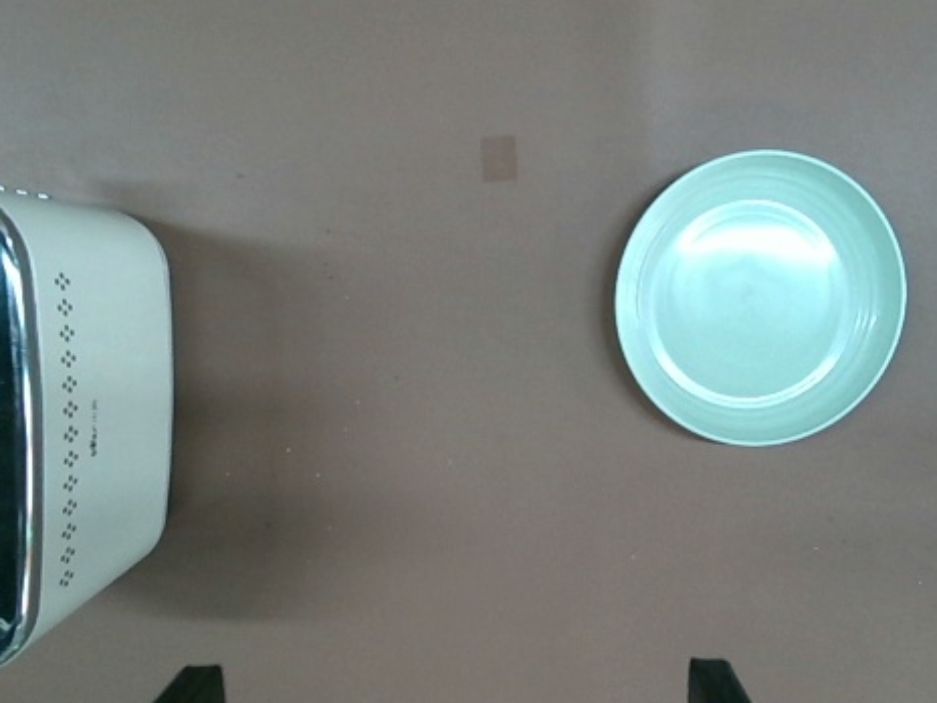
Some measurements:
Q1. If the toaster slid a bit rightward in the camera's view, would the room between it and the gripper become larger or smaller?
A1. smaller

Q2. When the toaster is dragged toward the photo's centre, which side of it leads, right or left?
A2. right

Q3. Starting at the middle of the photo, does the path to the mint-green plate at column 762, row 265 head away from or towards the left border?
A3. away from

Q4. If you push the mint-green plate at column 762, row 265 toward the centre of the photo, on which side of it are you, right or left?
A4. right

